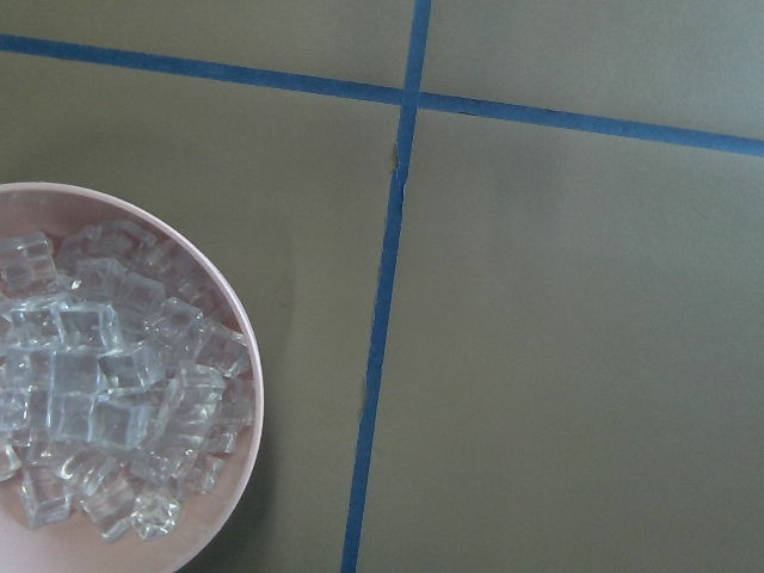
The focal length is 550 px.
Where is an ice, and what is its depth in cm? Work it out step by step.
Location: (45, 500)
Endpoints: (37, 467), (52, 521)
Span in the image = sqrt((52 - 37)^2 + (521 - 467)^2) = 56 px
Physical span ≈ 3.1 cm
Distance from the camera = focal length * physical span / span in the image = 550 * 3.1 / 56 = 30.4 cm
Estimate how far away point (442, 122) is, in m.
0.35
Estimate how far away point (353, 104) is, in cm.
34.4
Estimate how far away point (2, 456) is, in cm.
30.7
